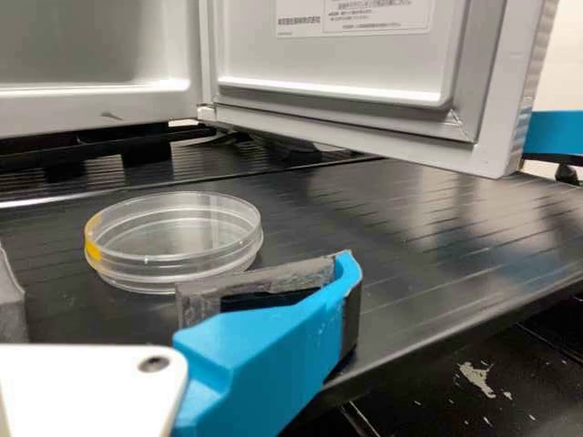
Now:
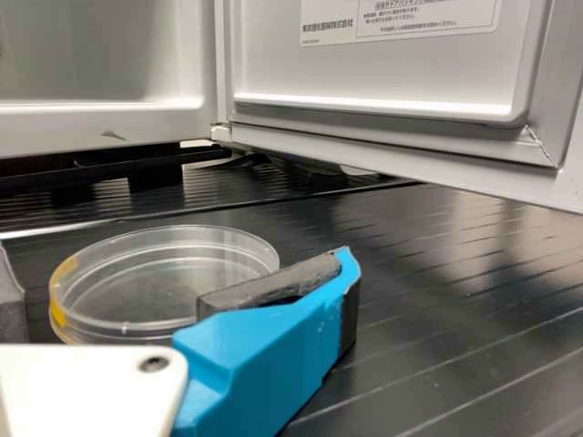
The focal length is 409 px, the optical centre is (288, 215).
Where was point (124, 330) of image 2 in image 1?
[146, 261]
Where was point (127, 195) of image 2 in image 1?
[120, 169]
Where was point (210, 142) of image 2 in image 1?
[196, 121]
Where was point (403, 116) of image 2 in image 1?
[360, 101]
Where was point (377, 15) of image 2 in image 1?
[339, 14]
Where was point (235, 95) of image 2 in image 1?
[219, 79]
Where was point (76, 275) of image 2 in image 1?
[101, 228]
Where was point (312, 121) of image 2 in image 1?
[287, 104]
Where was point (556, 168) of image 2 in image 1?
[472, 143]
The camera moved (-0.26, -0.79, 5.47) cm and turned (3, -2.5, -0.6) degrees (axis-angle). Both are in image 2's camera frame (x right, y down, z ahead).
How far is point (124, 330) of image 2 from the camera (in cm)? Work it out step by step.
Match in image 1: (146, 261)
Lens distortion: small
With the camera's turn undone = (146, 261) rotated by (-3, 2.5, 0.6) degrees = (164, 281)
Shift in y = 281 - 330 = -49 px
Pixels from centre = 281 - 215 = 66 px
Depth = (focal length · move down - pixels from centre · move ahead) / shift = (409 · (-0.79) - 66 · 5.47) / (-49) = (-323.11 - 361.02) / (-49) = -684.13 / (-49) = 14.0 cm
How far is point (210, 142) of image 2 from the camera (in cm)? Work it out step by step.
Match in image 1: (196, 121)
Lens distortion: small
With the camera's turn undone = (196, 121) rotated by (-3, 2.5, 0.6) degrees = (216, 143)
Shift in x = 216 - 210 = 6 px, too small to triangulate
Depth ≈ 46.5 cm
